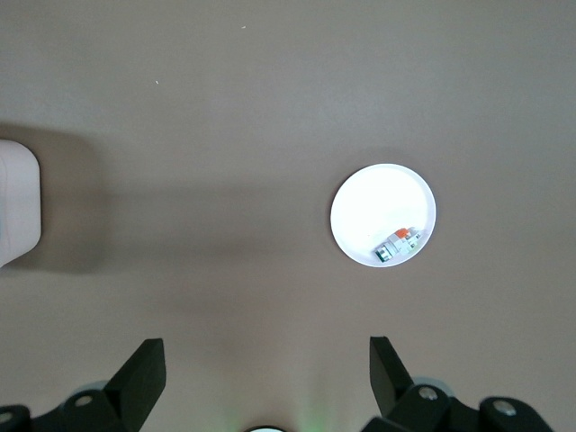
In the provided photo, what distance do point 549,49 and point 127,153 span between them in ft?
2.39

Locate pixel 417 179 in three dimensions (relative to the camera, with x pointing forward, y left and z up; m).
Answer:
(0.604, -0.221, 0.066)

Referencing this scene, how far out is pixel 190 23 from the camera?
21.84 inches

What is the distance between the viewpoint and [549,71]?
580 mm

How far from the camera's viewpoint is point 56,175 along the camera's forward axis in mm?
601

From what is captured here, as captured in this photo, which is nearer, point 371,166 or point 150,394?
point 150,394

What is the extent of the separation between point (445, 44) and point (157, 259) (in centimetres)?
62.0

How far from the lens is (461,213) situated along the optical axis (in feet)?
2.06

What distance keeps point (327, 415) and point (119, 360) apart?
1.420 feet

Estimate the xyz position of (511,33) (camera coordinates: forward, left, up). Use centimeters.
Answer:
(56.6, -36.4, 30.2)

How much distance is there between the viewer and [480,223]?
0.63 metres

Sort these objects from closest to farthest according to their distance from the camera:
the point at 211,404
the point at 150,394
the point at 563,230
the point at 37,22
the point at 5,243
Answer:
the point at 150,394
the point at 5,243
the point at 37,22
the point at 563,230
the point at 211,404

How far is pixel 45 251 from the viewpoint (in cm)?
62.9

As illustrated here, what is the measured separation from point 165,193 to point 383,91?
0.41 meters

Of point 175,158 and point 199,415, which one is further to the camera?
point 199,415

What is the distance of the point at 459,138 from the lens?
1.969ft

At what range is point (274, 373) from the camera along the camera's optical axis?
691 mm

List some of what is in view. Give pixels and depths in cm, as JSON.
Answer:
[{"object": "white plate", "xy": [369, 202], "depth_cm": 61.6}]
